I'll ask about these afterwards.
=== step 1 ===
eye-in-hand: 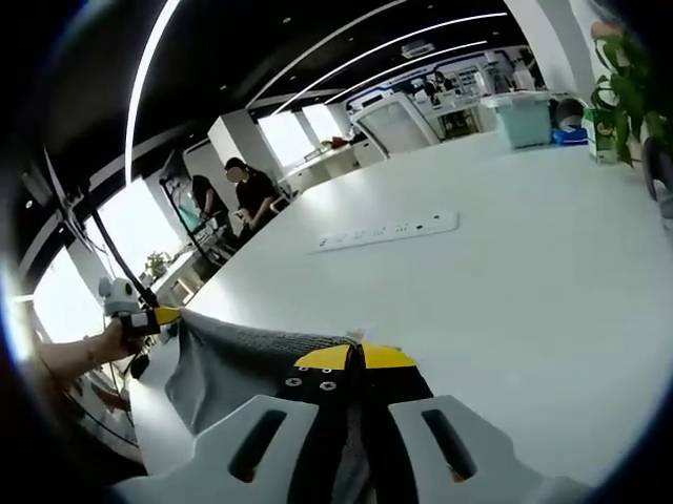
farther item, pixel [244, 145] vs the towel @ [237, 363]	Pixel [244, 145].
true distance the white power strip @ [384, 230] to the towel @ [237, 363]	0.30 meters.
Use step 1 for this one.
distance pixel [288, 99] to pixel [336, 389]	6.15 meters.
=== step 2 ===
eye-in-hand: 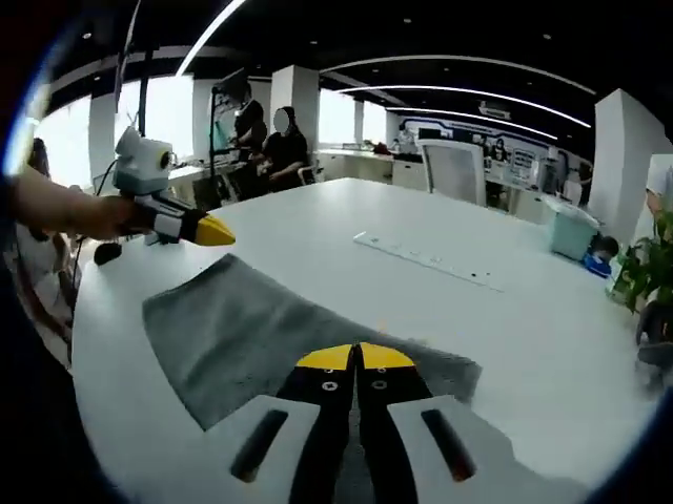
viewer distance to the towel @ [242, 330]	0.19 meters.
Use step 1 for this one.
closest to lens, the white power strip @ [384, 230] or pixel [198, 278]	The white power strip @ [384, 230].
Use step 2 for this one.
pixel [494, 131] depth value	4.81 meters.
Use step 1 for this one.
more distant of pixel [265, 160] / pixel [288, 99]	Pixel [288, 99].
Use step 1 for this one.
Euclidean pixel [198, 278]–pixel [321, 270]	2.84 meters.
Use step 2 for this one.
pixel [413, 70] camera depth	3.38 meters.
